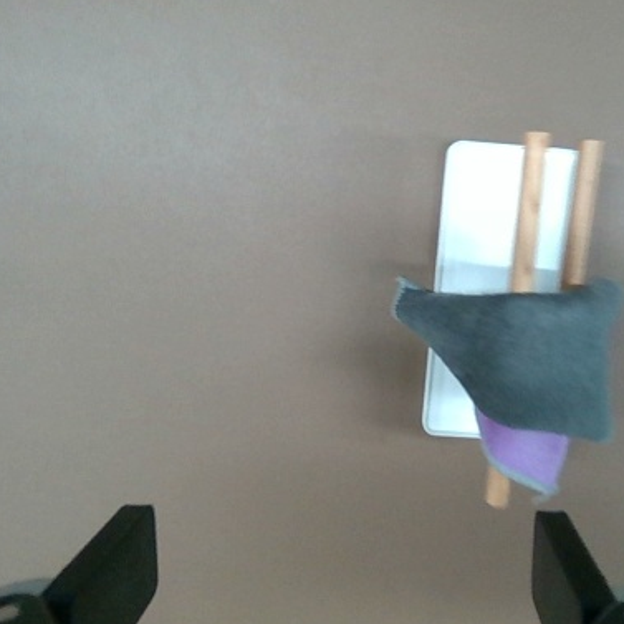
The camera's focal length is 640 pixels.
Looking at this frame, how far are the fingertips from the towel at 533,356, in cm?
around 25.2 centimeters
